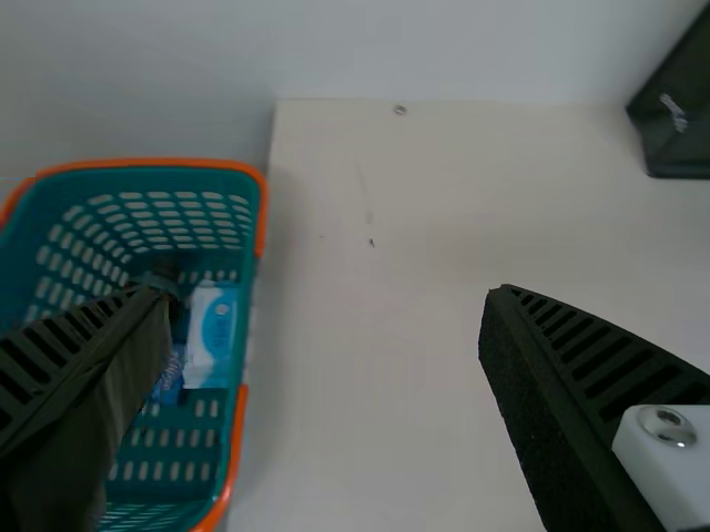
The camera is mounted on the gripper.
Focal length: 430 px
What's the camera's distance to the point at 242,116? Looks like 618mm.
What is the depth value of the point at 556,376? The depth is 81mm.
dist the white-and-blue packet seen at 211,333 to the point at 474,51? That's roughly 478mm.
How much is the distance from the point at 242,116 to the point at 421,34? I'd say 270mm.
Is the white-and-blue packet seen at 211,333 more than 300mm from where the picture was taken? yes
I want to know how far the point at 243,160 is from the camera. That's 685mm.
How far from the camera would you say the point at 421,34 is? Roughly 513mm from the viewpoint.
